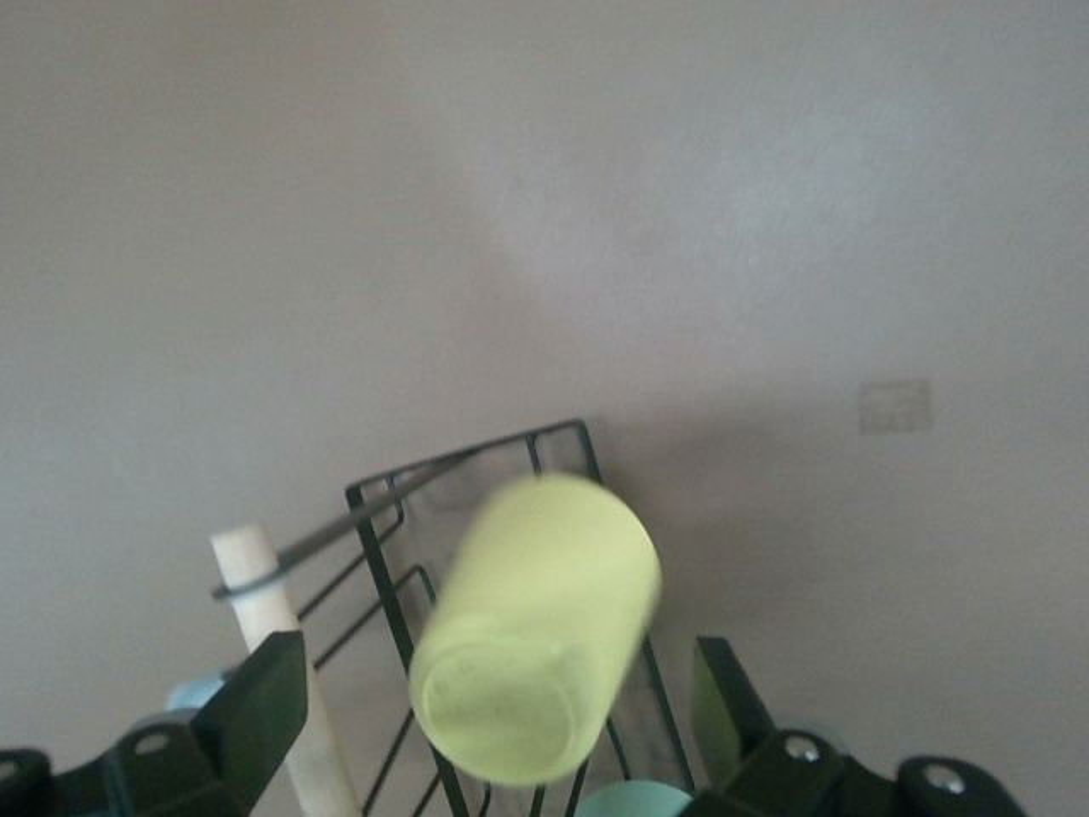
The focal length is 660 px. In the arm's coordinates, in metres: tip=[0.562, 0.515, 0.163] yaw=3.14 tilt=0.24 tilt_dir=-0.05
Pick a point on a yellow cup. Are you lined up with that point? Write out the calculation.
Yellow cup: at (538, 622)
Where the gripper would land: (527, 616)
Gap right in the picture ~ 0.003 m
Gap up in the picture ~ -0.002 m
Picture right, in the arm's axes = (cos(yaw), sin(yaw)) = (cos(3.14), sin(3.14)) = (-1.000, 0.002)
Picture up, in the arm's axes = (-sin(yaw), cos(yaw)) = (-0.002, -1.000)
Move = gap right * picture right + gap up * picture up = 0.003 * (-1.000, 0.002) + (-0.002) * (-0.002, -1.000) = (-0.003, 0.002) m
Goal = tip + move = (0.562, 0.515) + (-0.003, 0.002) = (0.559, 0.517) m
Length of the move = sqrt((-0.003)**2 + 0.002**2) = 0.004 m
Lined up (within 0.02 m)? 0.004 < 0.02, so yes
